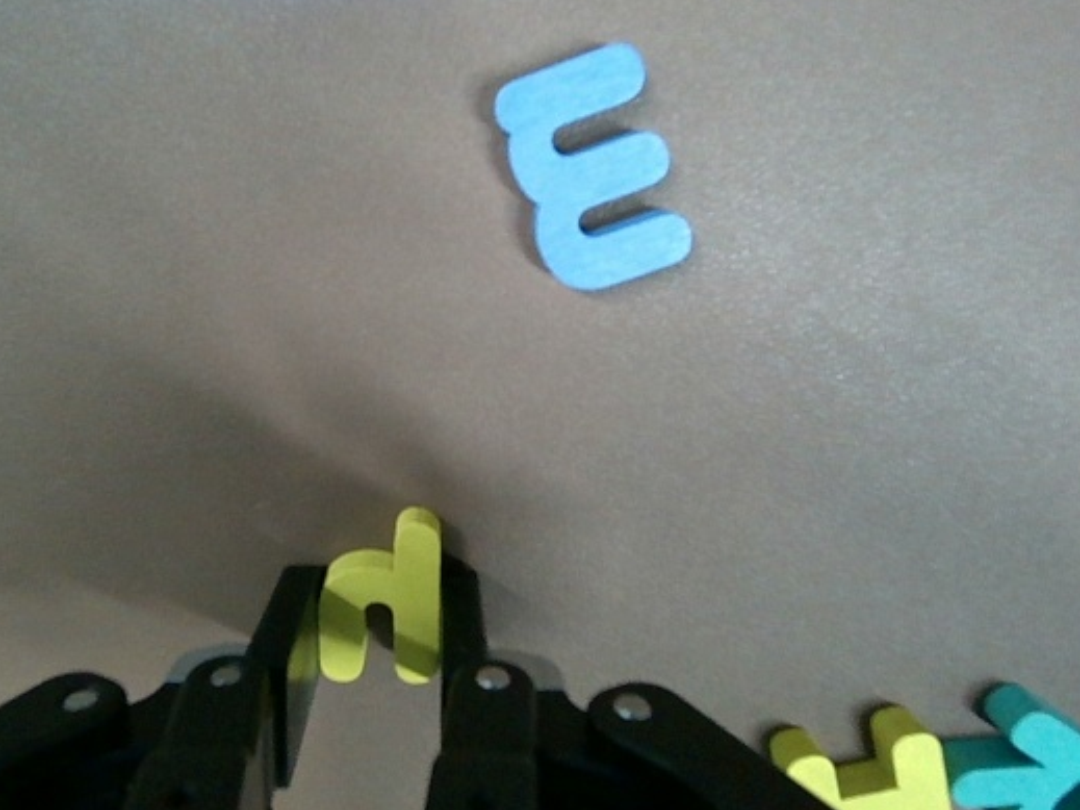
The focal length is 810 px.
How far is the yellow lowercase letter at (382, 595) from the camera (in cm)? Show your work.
Physical size ≈ 2.2 cm
Endpoints: (321, 595), (440, 595)
Size in the image = 440 - 321 = 119 px
Distance from the camera = focal length * physical size / size in the image = 810 * 2.2 / 119 = 15.0 cm
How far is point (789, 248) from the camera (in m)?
0.138
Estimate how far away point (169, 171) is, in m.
0.138
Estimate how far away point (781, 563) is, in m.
0.153
